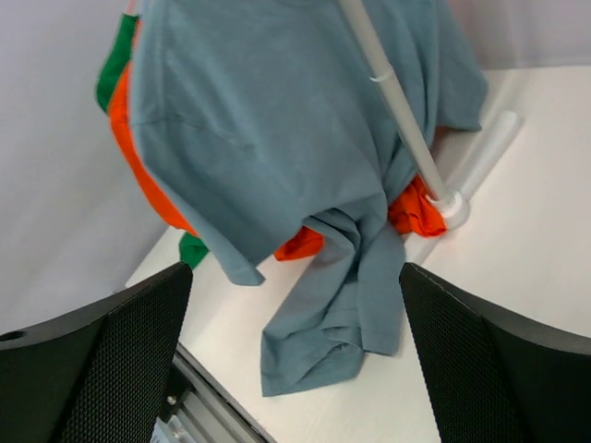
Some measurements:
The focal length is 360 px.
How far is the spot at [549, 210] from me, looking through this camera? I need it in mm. About 448 millimetres.
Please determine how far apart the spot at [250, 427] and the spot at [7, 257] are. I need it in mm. About 599 millimetres.
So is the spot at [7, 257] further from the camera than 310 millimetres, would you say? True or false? True.
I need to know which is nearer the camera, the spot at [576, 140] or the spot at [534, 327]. The spot at [534, 327].
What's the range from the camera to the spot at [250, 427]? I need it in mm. About 505 millimetres.
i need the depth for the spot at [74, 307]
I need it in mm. About 827 millimetres.
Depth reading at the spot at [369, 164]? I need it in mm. About 443 millimetres.
